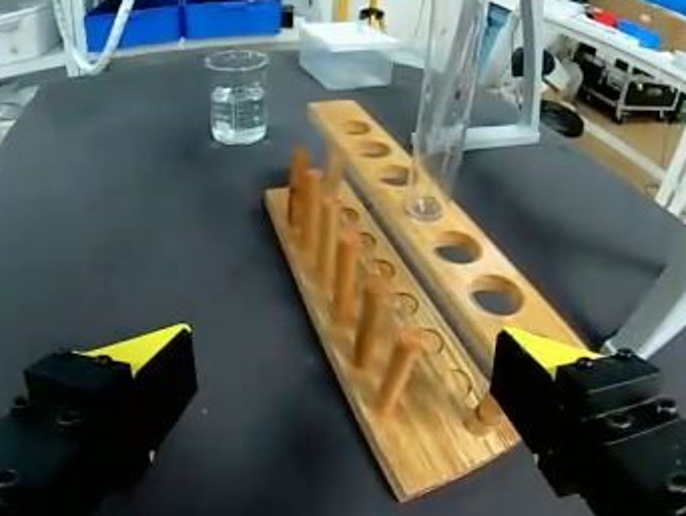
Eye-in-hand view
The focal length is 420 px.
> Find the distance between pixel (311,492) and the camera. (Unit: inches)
6.9
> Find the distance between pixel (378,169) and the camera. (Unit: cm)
22.0
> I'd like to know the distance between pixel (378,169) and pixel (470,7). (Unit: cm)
10.7
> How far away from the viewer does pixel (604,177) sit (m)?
0.405
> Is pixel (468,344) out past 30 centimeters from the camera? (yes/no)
no
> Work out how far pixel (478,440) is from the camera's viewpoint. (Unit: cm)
18.2
